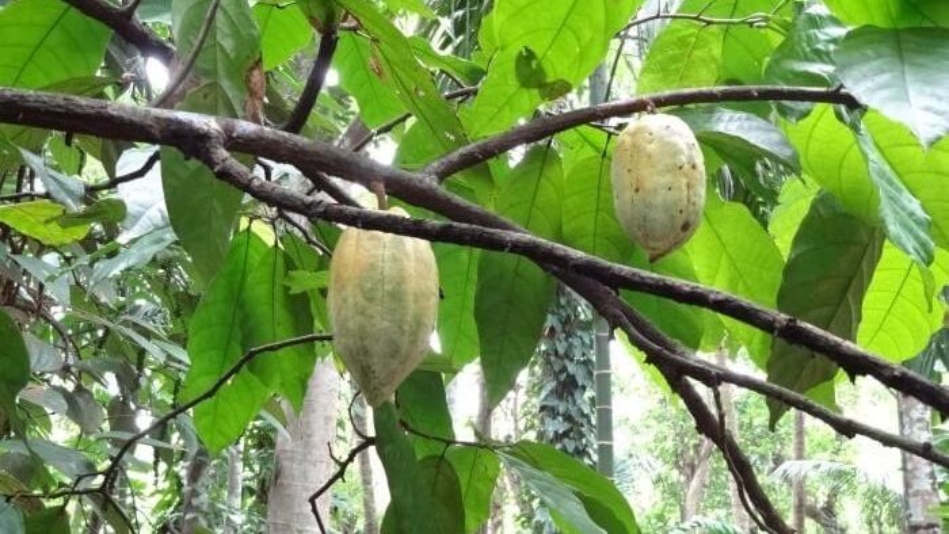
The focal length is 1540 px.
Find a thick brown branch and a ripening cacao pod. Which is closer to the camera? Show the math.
Thick brown branch: at (621, 110), depth ≈ 125.0 cm
Ripening cacao pod: at (381, 306), depth ≈ 108.8 cm
Compare the depths: 108.8 < 125.0
Answer: ripening cacao pod
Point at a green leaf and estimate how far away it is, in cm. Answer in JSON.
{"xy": [518, 277], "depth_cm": 139.0}
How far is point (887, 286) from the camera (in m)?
1.425
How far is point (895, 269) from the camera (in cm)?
142.2
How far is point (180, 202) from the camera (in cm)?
129.5
